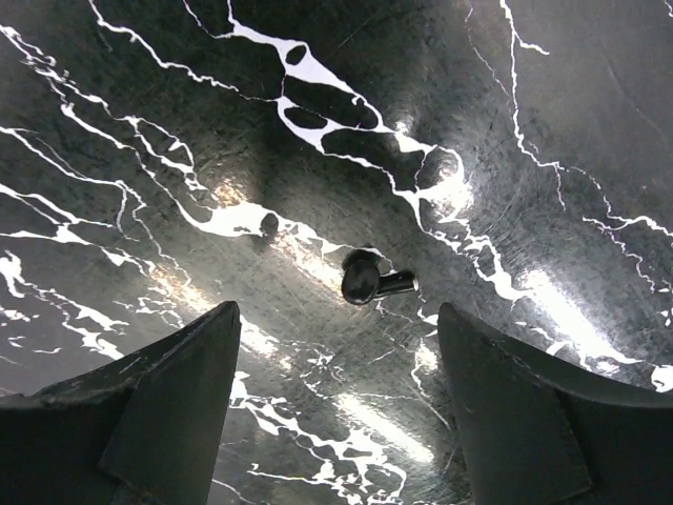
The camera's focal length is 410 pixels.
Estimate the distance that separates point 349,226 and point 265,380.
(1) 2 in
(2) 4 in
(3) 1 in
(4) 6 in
2
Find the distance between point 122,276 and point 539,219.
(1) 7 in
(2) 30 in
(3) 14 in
1
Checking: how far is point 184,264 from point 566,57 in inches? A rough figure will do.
6 in
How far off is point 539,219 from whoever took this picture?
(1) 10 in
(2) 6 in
2
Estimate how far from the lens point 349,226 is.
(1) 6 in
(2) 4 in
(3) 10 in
1
